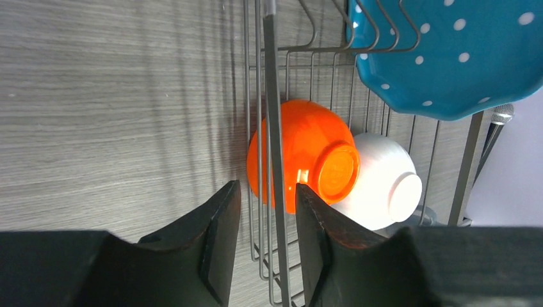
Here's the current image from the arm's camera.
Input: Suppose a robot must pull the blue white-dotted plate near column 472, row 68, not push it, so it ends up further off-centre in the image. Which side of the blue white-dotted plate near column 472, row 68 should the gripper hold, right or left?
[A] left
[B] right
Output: [B]
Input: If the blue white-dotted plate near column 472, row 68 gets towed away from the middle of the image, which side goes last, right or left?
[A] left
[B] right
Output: [A]
